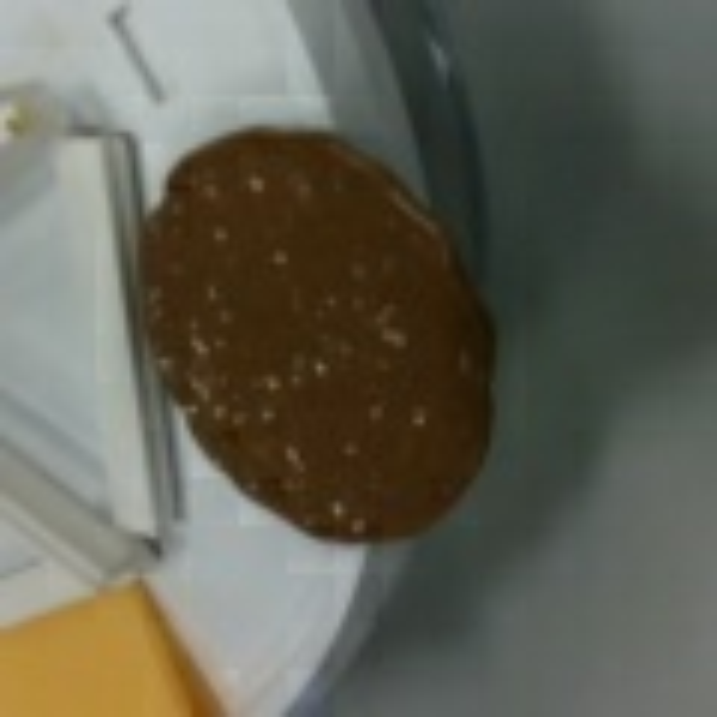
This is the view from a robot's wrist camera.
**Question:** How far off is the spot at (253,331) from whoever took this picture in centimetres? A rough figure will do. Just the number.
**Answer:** 16

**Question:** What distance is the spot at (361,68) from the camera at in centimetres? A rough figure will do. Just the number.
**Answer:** 14

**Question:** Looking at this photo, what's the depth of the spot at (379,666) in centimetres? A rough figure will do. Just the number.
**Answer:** 31

